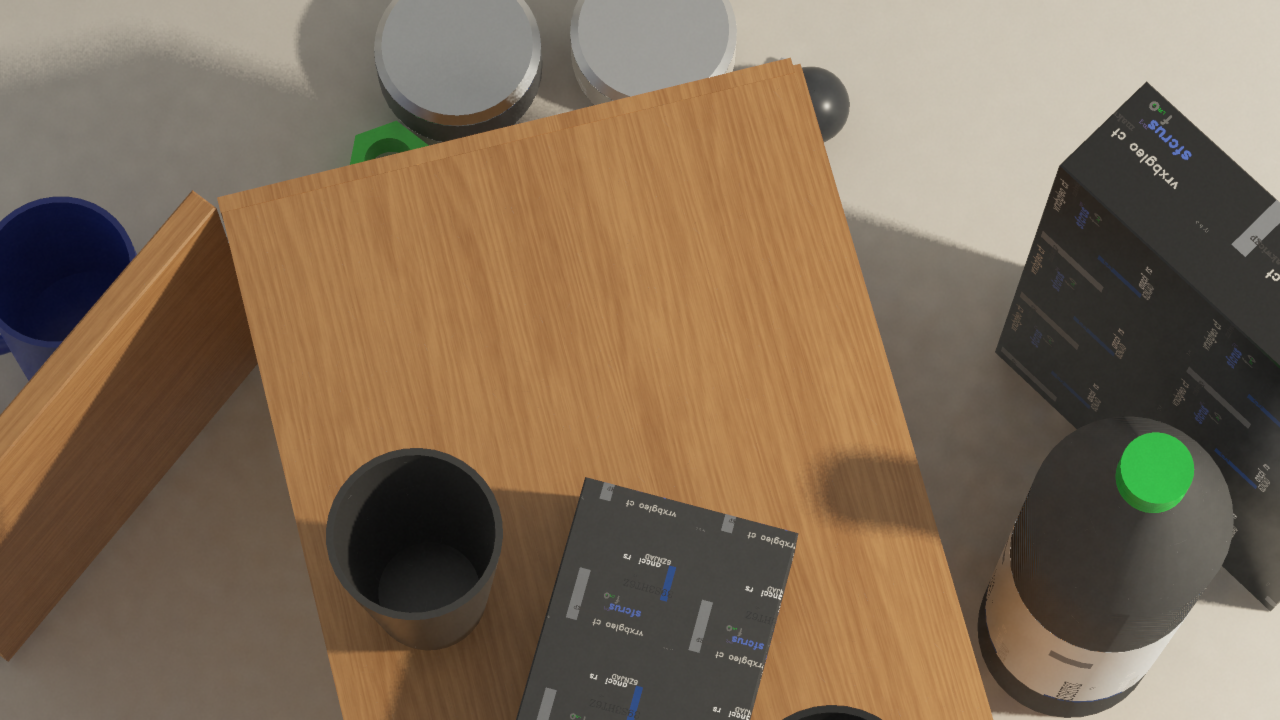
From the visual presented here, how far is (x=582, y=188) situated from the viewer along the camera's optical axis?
1.54 m

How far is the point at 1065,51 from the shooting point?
5.918 ft

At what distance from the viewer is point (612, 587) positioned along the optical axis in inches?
57.30

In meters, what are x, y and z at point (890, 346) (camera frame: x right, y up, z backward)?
(0.127, 0.007, -1.758)

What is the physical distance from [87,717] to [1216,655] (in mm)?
555

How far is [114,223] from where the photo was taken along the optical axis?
165.9 centimetres

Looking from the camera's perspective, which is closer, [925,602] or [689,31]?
[925,602]

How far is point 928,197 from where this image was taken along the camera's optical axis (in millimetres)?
1781

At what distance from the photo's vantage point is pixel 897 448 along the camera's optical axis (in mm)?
1509

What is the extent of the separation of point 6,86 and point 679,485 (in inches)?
19.40

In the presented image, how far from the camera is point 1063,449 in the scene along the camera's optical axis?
1493 mm

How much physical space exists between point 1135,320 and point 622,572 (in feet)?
0.90

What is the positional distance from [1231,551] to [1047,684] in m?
0.12

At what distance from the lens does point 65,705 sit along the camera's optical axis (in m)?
1.70

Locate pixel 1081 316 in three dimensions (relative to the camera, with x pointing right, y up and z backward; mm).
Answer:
(205, 20, -1612)

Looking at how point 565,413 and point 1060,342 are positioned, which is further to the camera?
point 1060,342

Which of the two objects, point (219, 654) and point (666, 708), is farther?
point (219, 654)
